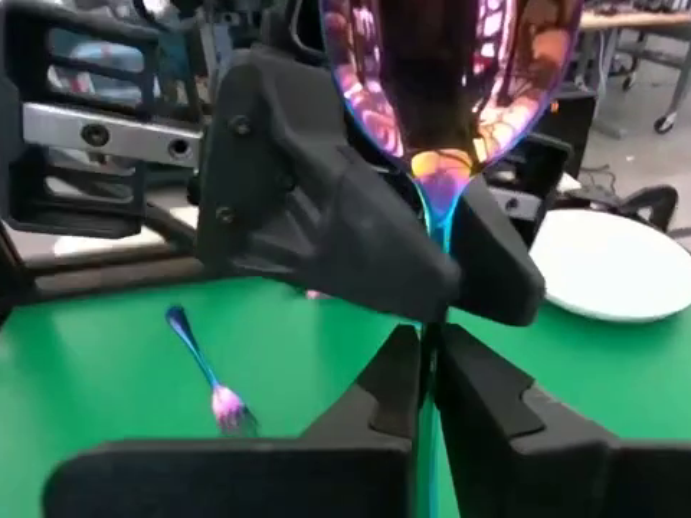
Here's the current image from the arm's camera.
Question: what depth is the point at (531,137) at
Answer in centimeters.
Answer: about 17.4 centimeters

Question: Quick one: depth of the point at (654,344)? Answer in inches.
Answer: about 16.0 inches

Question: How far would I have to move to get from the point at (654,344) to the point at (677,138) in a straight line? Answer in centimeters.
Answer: about 318.3 centimeters

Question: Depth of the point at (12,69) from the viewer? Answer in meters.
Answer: about 0.120 meters

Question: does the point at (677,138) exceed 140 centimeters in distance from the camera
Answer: yes

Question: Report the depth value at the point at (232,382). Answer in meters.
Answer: about 0.407 meters

